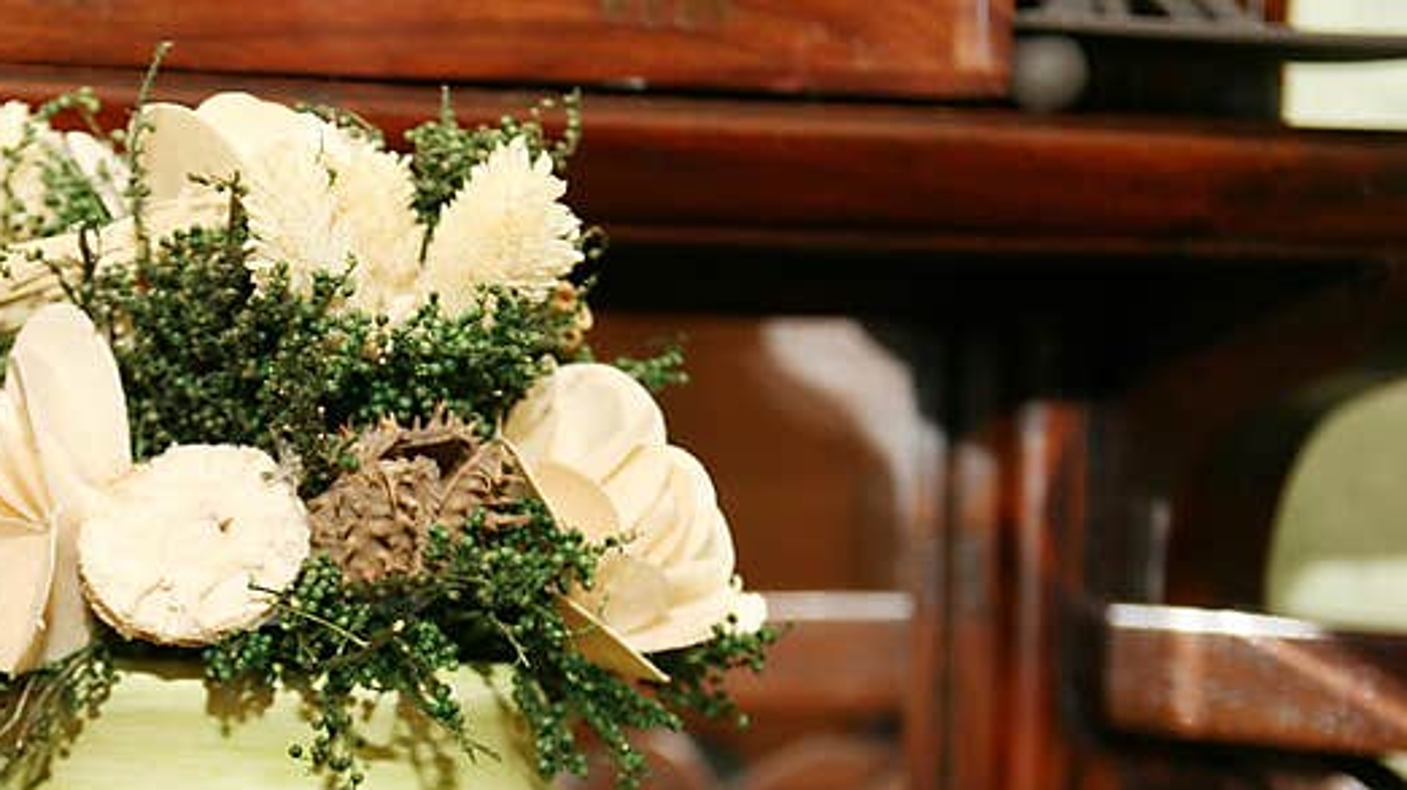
Comparing how far pixel [1128, 613] and the dried seed pod seen at [408, 494] are from the camera, the farther is pixel [1128, 613].
From the lens, the dried flower bouquet seen at [230, 448] is about 60 centimeters away.
The estimated depth of pixel [556, 12] from the camera is 68 centimeters.
The segment joining pixel [545, 349] and pixel [556, 12] has a length of 8 centimeters.
Taking depth into account, the dried seed pod seen at [408, 494] and the dried flower bouquet seen at [230, 448] are 3 centimeters apart.
In camera coordinates, pixel [246, 222] has a depth of 61 centimeters.
